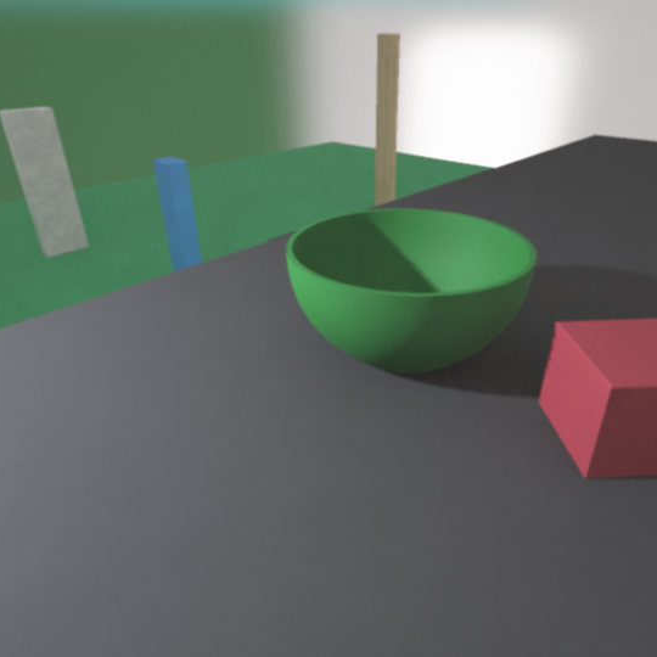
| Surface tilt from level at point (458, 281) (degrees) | 57 |
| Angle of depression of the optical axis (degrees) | 29 |
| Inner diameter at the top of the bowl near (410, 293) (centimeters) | 16 |
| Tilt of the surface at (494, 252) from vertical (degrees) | 10 |
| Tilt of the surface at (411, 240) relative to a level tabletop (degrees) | 76 |
